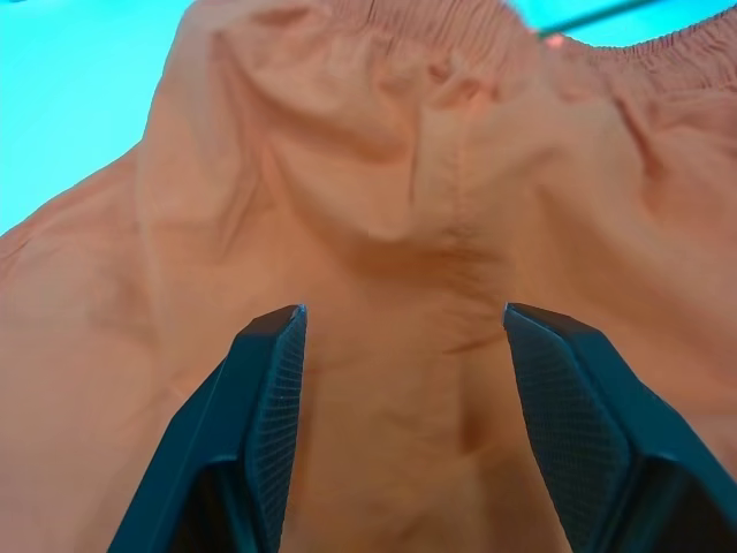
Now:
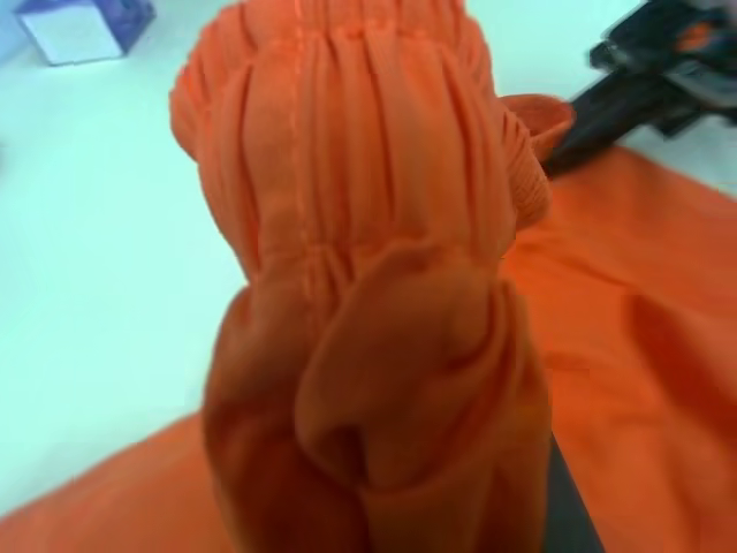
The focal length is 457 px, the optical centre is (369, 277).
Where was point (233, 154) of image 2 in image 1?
moved
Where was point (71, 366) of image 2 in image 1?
out of view
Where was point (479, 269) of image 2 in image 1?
moved
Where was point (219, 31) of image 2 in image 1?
moved
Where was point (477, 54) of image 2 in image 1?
moved
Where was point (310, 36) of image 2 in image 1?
moved
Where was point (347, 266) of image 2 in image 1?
moved
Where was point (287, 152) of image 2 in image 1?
moved
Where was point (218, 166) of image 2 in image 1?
moved
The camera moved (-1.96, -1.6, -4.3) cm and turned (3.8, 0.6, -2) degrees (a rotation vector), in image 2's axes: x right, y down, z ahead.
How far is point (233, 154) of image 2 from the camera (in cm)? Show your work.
Match in image 1: it moved, so can't triangulate
Depth by eye ≈ 6.2 cm
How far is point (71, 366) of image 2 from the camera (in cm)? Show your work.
Match in image 1: out of view, so can't triangulate
Depth by eye ≈ 23.7 cm
